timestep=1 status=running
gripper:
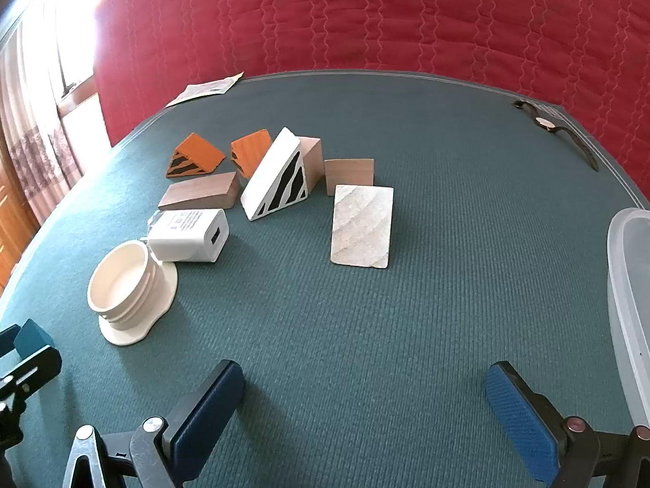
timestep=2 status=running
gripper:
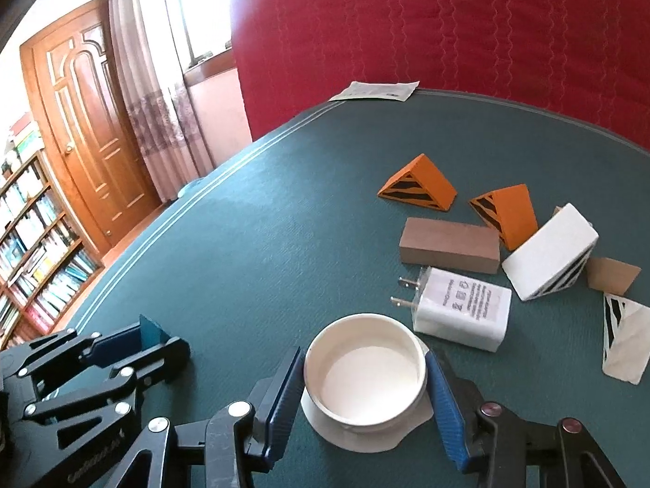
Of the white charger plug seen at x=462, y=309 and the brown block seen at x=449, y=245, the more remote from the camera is the brown block.
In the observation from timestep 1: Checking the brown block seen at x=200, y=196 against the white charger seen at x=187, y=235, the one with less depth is the white charger.
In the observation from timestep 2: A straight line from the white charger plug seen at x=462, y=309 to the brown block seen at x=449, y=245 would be 5.1 centimetres long.
